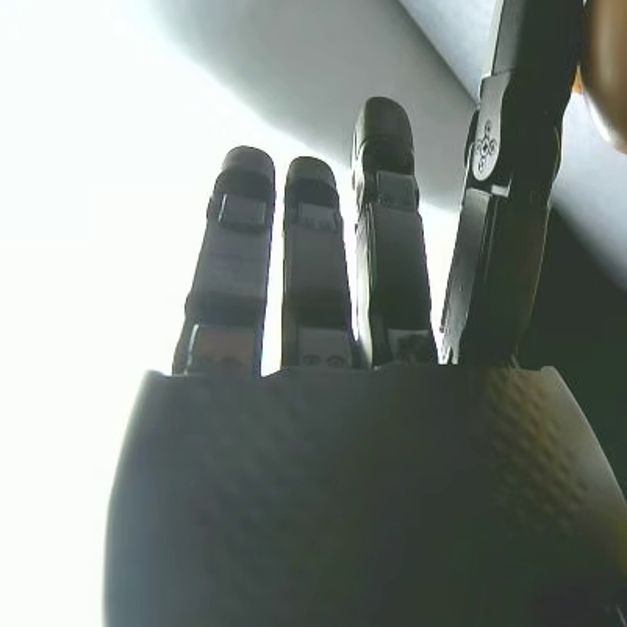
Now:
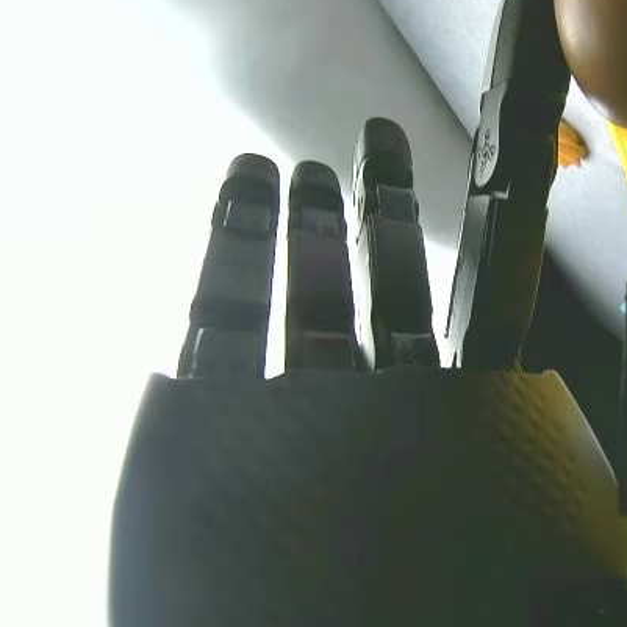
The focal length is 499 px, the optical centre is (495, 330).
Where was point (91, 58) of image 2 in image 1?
[16, 13]
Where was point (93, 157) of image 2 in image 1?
[36, 129]
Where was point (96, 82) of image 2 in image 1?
[26, 41]
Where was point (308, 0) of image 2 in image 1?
out of view
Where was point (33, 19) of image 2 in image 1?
out of view
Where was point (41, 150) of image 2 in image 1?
out of view
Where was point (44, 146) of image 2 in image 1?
out of view
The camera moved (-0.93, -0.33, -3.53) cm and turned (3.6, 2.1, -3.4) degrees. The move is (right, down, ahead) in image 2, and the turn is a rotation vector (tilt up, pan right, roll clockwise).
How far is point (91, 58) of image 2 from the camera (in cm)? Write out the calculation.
In image 1: (16, 13)
Lens distortion: too large to triangulate
Depth ≈ 27.1 cm
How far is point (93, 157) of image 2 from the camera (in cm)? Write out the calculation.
In image 1: (36, 129)
Lens distortion: too large to triangulate
Depth ≈ 29.8 cm
